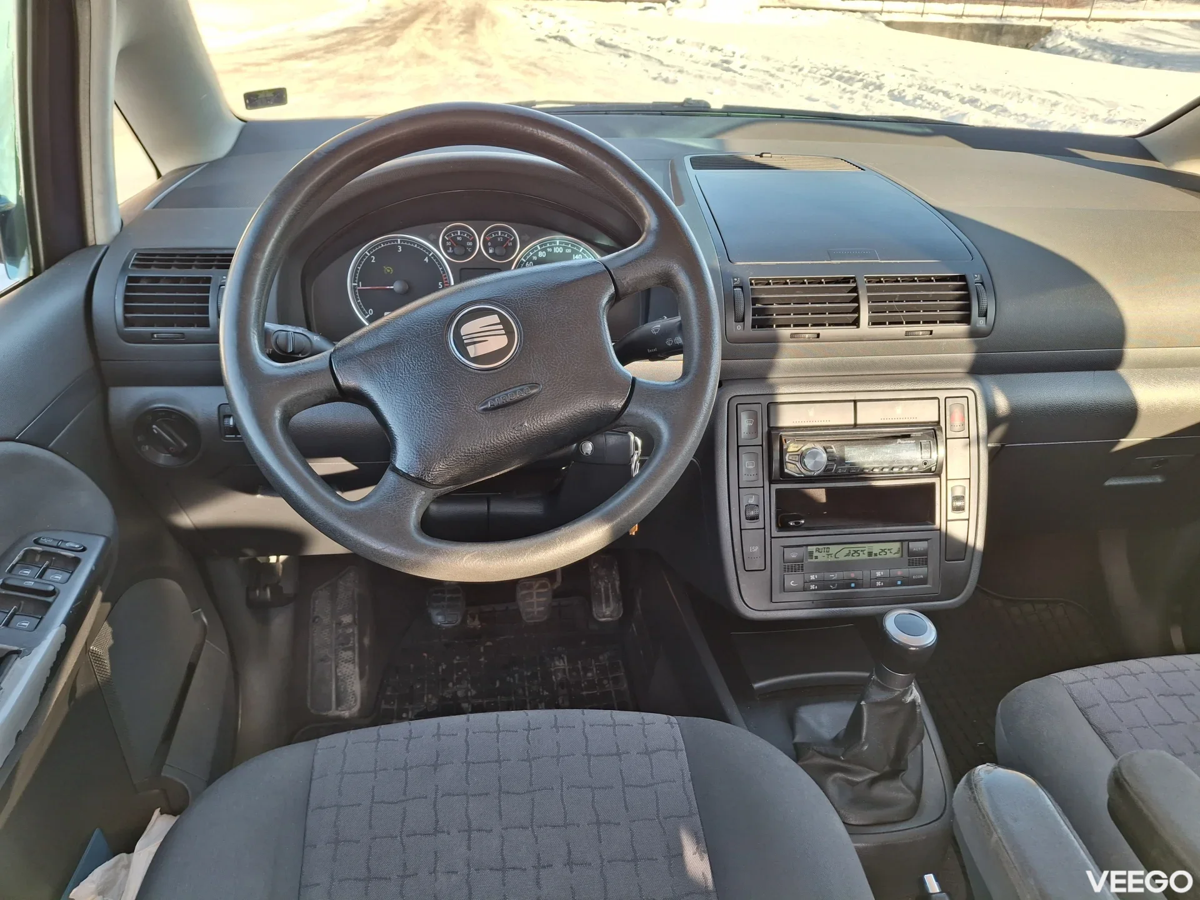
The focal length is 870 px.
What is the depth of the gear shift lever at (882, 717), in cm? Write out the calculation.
Edge pixels: (892, 609), (869, 825)
Real span ~ 21.2 cm
Apparent span = sqrt((892 - 869)**2 + (825 - 609)**2) = 217 px
Distance from the camera = focal length * real span / apparent span = 870 * 21.2 / 217 = 85.0 cm
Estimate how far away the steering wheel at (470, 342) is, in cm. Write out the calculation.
Edge pixels: (221, 342), (719, 342)
Real span ~ 40.1 cm
Apparent span = 719 - 221 = 498 px
Distance from the camera = focal length * real span / apparent span = 870 * 40.1 / 498 = 70.1 cm
